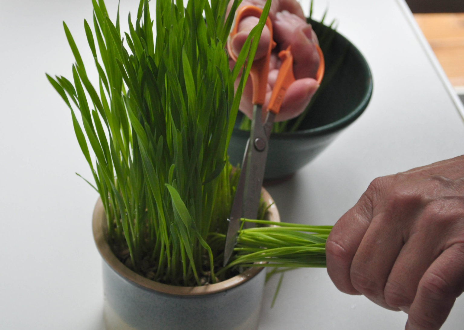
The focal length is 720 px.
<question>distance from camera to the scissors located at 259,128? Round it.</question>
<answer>approx. 59 centimeters</answer>
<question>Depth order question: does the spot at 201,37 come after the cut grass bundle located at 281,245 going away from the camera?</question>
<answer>no</answer>
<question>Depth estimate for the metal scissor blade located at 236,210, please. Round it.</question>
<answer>approx. 55 centimeters</answer>
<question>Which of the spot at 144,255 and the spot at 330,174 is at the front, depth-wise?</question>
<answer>the spot at 144,255</answer>
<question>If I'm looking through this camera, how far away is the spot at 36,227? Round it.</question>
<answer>approx. 67 centimeters</answer>
